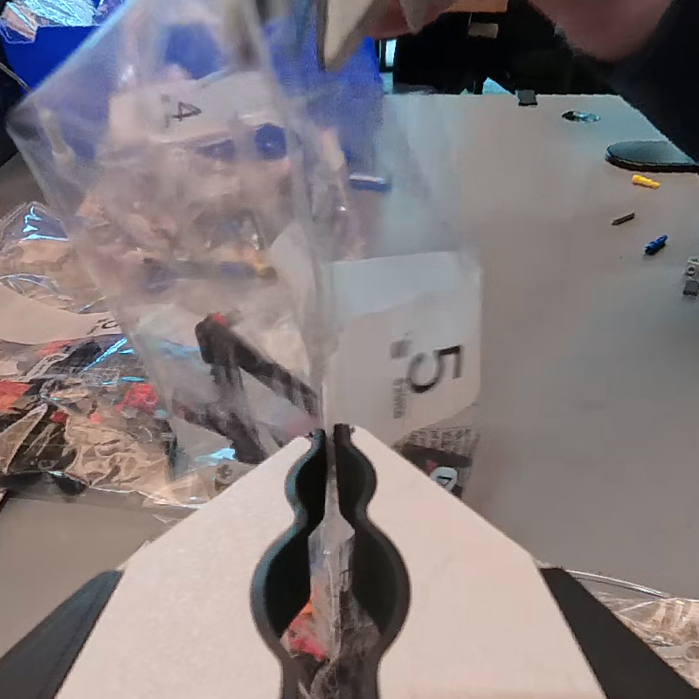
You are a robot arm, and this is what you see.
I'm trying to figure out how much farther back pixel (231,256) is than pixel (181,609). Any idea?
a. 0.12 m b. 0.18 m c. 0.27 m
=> a.
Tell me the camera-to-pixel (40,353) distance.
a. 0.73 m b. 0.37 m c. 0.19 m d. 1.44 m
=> b.
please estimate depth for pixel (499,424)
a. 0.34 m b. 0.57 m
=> a.
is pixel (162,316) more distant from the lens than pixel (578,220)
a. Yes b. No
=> b.
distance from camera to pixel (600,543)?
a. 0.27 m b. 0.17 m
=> a.
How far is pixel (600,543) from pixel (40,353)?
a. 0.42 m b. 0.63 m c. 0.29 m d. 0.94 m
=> c.
